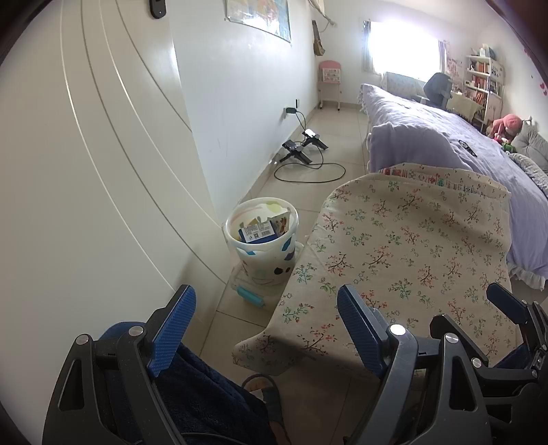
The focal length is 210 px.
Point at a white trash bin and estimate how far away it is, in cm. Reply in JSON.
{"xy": [267, 263], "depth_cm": 53.8}
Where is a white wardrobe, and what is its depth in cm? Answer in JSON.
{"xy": [107, 217], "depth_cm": 26.6}
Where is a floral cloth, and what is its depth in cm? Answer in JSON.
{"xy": [421, 241], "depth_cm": 41.9}
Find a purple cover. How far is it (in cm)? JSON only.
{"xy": [410, 131], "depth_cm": 42.6}
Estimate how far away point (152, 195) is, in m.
0.369
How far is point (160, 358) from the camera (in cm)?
6.5
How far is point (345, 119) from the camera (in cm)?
228.8
